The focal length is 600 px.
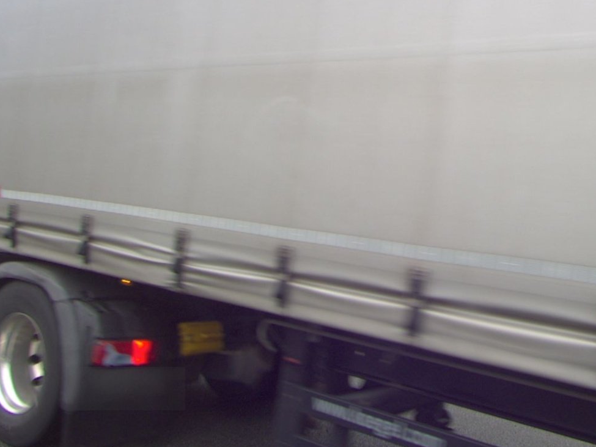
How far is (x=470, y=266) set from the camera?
1.97m

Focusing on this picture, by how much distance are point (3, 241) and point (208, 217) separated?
6.49ft

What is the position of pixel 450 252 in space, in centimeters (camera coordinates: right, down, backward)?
(53, 10, -203)

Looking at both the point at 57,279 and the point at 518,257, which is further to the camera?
the point at 57,279

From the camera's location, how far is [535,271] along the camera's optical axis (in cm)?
185

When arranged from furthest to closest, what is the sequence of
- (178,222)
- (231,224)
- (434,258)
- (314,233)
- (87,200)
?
(87,200), (178,222), (231,224), (314,233), (434,258)

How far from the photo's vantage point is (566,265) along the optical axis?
1766 mm

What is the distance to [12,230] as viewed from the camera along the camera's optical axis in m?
4.09

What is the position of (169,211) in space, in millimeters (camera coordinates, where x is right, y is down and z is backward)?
(-589, -49, -3012)

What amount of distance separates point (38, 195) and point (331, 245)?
2.29m

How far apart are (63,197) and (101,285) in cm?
53

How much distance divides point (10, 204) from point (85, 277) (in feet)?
2.37

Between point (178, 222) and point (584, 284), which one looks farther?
point (178, 222)

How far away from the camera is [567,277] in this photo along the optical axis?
1788 mm

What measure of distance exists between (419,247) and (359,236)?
280 mm

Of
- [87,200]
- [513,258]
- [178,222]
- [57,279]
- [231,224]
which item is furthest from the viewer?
[57,279]

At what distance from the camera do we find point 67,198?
371 cm

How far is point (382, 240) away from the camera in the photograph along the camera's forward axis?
2240mm

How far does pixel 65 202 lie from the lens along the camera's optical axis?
145 inches

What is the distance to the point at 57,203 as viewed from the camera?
375 centimetres

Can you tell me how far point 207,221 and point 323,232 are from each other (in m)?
0.65

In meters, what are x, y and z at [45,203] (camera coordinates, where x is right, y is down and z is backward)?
(-1.44, -0.10, -3.83)

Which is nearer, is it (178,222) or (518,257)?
(518,257)
